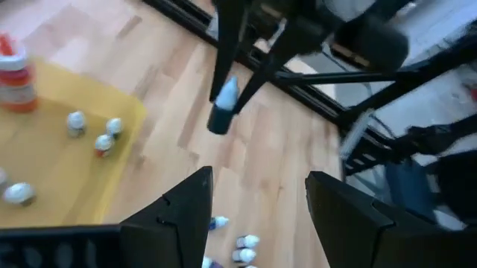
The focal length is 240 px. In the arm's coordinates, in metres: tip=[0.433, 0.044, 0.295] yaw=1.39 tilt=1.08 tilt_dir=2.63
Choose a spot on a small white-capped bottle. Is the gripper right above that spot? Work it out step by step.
Small white-capped bottle: at (247, 241)
Where the gripper would land: (136, 264)
Error right in the image ~ 0.145 m
Error up in the image ~ 0.038 m
Image right, in the arm's axes = (cos(yaw), sin(yaw)) = (cos(1.39), sin(1.39)) = (0.180, 0.984)
Image up, in the arm's axes = (-sin(yaw), cos(yaw)) = (-0.984, 0.180)
Move = error right * image right + error up * image up = 0.145 * (0.180, 0.984) + 0.038 * (-0.984, 0.180) = (-0.011, 0.150) m
Target = tip + move = (0.433, 0.044) + (-0.011, 0.150) = (0.422, 0.194) m
Distance to move = sqrt((-0.011)**2 + 0.150**2) = 0.150 m
Lined up (within 0.02 m)? 0.150 >= 0.02, so no
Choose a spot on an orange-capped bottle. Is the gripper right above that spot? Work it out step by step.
Orange-capped bottle: at (19, 99)
Where the gripper would land: (136, 264)
Error right in the image ~ -0.184 m
Error up in the image ~ 0.153 m
Image right, in the arm's axes = (cos(yaw), sin(yaw)) = (cos(1.39), sin(1.39)) = (0.180, 0.984)
Image up, in the arm's axes = (-sin(yaw), cos(yaw)) = (-0.984, 0.180)
Move = error right * image right + error up * image up = -0.184 * (0.180, 0.984) + 0.153 * (-0.984, 0.180) = (-0.184, -0.154) m
Target = tip + move = (0.433, 0.044) + (-0.184, -0.154) = (0.249, -0.110) m
Distance to move = sqrt((-0.184)**2 + (-0.154)**2) = 0.240 m
Lined up (within 0.02 m)? 0.240 >= 0.02, so no
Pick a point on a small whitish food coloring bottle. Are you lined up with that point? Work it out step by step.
Small whitish food coloring bottle: at (77, 120)
Where the gripper would land: (136, 264)
Error right in the image ~ -0.120 m
Error up in the image ~ 0.146 m
Image right, in the arm's axes = (cos(yaw), sin(yaw)) = (cos(1.39), sin(1.39)) = (0.180, 0.984)
Image up, in the arm's axes = (-sin(yaw), cos(yaw)) = (-0.984, 0.180)
Move = error right * image right + error up * image up = -0.120 * (0.180, 0.984) + 0.146 * (-0.984, 0.180) = (-0.165, -0.092) m
Target = tip + move = (0.433, 0.044) + (-0.165, -0.092) = (0.268, -0.048) m
Distance to move = sqrt((-0.165)**2 + (-0.092)**2) = 0.189 m
Lined up (within 0.02 m)? 0.189 >= 0.02, so no
